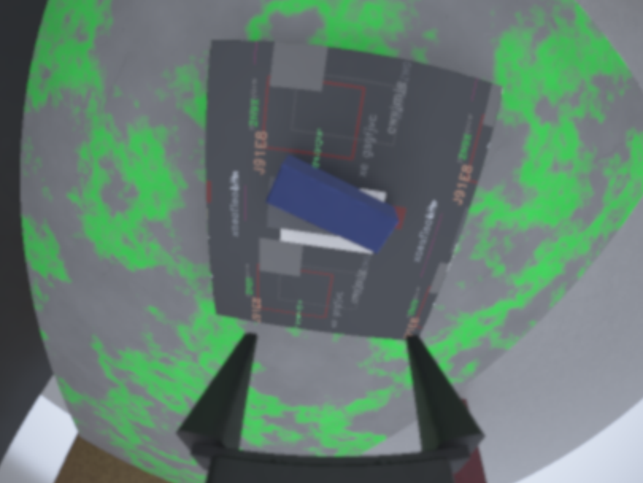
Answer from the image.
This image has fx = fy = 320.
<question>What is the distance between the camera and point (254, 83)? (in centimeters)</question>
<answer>Approximately 16.9 cm.</answer>
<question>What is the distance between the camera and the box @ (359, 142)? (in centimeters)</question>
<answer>Approximately 18.3 cm.</answer>
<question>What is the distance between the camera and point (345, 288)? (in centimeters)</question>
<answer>Approximately 23.9 cm.</answer>
